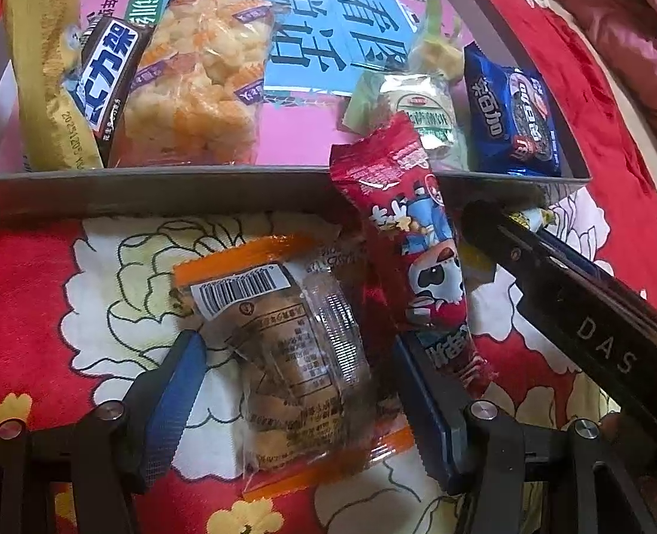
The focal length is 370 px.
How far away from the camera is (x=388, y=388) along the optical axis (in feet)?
0.385

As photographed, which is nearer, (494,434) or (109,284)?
(494,434)

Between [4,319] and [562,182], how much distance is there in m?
0.250

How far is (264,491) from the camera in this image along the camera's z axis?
0.103m

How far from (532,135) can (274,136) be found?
0.137 metres

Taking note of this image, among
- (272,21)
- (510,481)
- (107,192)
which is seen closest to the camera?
(510,481)

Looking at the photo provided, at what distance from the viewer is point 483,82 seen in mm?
164

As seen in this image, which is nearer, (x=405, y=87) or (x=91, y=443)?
(x=91, y=443)

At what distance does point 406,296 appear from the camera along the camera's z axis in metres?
0.111

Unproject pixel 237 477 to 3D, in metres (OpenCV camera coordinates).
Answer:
(-0.028, 0.068, 0.103)

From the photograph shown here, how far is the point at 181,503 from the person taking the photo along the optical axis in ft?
0.303

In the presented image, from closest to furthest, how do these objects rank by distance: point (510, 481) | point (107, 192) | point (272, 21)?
point (510, 481) < point (107, 192) < point (272, 21)

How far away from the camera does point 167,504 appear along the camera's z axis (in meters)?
0.090

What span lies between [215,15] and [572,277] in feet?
0.508

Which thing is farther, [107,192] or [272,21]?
[272,21]

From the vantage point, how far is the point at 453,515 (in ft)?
0.379

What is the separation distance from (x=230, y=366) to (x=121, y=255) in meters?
0.052

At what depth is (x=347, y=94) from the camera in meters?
0.163

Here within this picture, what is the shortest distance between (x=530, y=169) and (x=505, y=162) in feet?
0.064

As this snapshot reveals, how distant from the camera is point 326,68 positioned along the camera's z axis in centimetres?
16.4

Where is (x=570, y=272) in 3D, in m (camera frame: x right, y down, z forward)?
(0.071, 0.003, 0.091)

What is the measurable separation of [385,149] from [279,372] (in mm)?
71

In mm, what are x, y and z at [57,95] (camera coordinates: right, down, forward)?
(-76, -48, 75)
